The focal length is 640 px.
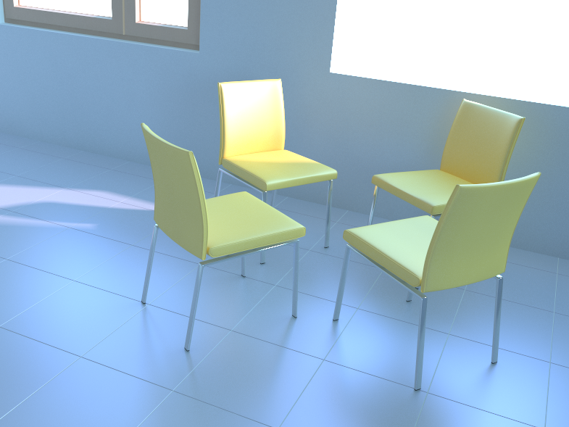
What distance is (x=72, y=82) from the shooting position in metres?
3.92

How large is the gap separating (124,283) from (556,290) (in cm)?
183

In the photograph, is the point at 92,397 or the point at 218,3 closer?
the point at 92,397

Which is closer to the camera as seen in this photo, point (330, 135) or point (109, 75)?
point (330, 135)

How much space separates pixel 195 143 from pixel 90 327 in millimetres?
1681

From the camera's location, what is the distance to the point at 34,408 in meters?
1.84

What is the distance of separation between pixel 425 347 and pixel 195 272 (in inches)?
38.7

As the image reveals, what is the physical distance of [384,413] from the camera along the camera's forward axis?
1.95 meters

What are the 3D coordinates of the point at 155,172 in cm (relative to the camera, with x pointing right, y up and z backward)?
(-44, 14, -219)

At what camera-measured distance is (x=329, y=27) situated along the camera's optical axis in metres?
3.18

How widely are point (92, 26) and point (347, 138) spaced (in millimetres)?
1696

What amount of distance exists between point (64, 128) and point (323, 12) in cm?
188

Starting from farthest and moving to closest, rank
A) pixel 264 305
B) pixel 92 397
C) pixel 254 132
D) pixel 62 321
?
pixel 254 132
pixel 264 305
pixel 62 321
pixel 92 397

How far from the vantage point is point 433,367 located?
7.18 feet

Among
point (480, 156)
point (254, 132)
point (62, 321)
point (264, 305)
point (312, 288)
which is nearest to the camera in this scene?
point (62, 321)

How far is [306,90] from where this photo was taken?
3336mm

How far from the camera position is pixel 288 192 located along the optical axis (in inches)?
141

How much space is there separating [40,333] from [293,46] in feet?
6.22

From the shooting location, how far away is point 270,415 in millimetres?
1897

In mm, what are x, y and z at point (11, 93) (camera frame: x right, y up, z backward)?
(-1778, 783, -4145)

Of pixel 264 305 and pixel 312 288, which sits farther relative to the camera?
pixel 312 288

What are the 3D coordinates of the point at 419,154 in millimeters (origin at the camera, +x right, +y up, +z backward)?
(669, 295, -3211)

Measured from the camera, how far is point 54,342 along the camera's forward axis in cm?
214
